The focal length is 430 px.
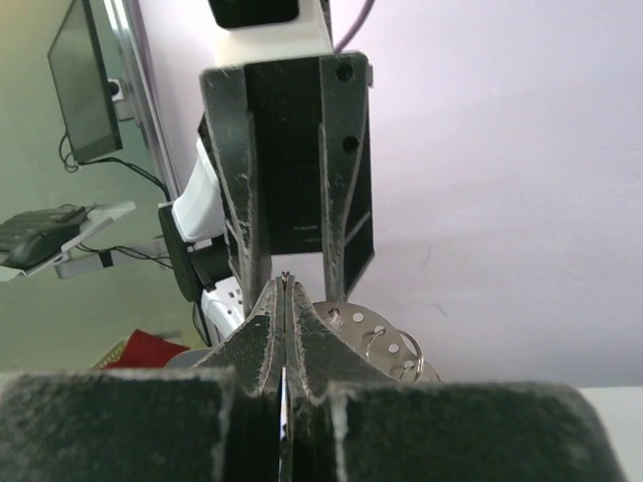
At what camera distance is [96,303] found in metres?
0.983

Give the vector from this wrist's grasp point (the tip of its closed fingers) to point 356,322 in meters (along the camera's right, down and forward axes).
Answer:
(0.025, 0.013, 0.012)

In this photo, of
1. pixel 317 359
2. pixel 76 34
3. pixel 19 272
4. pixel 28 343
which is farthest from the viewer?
pixel 28 343

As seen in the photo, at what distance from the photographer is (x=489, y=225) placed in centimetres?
68.5

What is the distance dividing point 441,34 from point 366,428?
67.9 centimetres

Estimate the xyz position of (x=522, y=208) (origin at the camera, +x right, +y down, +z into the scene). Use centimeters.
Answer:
(30.0, -4.9, 66.9)

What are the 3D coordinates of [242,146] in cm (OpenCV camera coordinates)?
(-3.6, -4.3, 19.3)

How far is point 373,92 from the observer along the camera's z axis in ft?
2.153

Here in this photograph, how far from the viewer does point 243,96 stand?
0.636ft

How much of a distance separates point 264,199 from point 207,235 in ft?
1.012

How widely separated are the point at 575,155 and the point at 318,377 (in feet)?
2.237

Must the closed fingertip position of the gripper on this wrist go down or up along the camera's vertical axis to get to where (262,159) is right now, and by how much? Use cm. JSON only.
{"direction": "up", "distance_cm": 5.9}

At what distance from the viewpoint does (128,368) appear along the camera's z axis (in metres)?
0.817

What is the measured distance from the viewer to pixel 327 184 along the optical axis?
186 millimetres

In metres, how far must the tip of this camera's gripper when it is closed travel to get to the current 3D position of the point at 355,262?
0.071

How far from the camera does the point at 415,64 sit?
24.97 inches

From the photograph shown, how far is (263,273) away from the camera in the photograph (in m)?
0.182

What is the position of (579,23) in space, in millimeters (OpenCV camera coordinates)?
(335, -284, 587)

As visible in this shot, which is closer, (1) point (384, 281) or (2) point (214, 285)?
(2) point (214, 285)

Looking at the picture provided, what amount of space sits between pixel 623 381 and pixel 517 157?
402 millimetres

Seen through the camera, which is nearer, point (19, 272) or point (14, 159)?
point (19, 272)

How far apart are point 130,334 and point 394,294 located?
24.50 inches

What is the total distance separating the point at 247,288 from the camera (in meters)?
0.170

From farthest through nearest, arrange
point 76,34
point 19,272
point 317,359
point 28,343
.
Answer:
point 28,343, point 76,34, point 19,272, point 317,359

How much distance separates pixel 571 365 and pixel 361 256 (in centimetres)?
66.7

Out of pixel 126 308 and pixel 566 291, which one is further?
pixel 126 308

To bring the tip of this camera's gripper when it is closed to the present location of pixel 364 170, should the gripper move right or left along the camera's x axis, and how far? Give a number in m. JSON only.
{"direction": "right", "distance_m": 0.033}
